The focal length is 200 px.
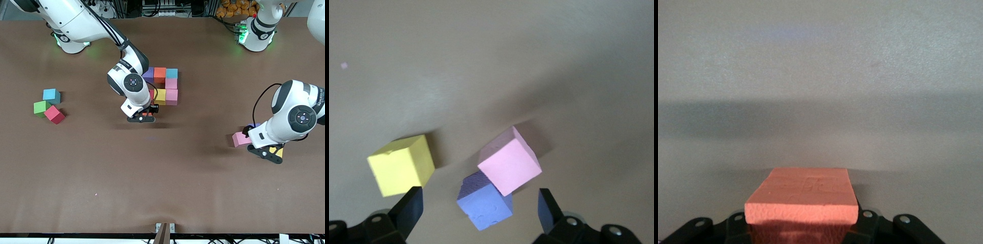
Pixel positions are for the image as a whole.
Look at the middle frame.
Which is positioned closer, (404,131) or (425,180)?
(425,180)

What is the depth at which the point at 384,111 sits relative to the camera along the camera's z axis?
0.989 ft

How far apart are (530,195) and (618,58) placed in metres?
0.25

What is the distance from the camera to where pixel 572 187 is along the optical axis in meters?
0.33

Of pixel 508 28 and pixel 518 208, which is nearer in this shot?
pixel 508 28

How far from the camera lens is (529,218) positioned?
34.8cm

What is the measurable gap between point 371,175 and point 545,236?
1.107ft

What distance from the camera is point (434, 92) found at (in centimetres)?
29.3

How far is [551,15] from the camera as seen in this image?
0.26 metres

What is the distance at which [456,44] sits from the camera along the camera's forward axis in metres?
0.28

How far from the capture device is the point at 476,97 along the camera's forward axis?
294mm

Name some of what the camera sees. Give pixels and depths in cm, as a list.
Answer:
- pink block (509,160): 25.9 cm
- purple block (485,200): 27.8 cm
- yellow block (402,165): 26.1 cm

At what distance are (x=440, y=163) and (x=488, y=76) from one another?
0.528 ft

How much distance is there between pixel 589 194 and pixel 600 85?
18.2cm

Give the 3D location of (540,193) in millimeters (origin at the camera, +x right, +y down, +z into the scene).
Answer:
(34, 50, 143)

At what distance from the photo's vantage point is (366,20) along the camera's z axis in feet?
0.88

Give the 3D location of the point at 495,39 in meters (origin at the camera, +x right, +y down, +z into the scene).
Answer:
(0.004, -0.118, 0.272)

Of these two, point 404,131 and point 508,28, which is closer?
point 508,28
